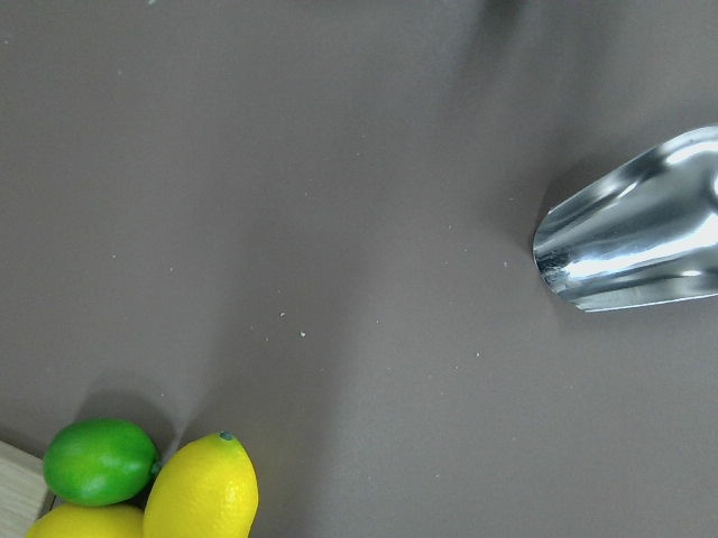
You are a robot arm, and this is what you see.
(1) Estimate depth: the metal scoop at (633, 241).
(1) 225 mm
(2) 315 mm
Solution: 2
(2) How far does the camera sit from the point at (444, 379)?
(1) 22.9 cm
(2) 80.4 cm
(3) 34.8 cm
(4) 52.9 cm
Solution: 3
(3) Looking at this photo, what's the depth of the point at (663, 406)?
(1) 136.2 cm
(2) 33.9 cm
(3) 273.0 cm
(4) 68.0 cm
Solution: 2
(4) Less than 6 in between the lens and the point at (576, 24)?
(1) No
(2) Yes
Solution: 1
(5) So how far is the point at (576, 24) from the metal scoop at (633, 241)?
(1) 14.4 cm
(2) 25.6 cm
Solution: 1
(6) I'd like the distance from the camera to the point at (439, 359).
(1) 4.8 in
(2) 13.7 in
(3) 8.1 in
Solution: 2
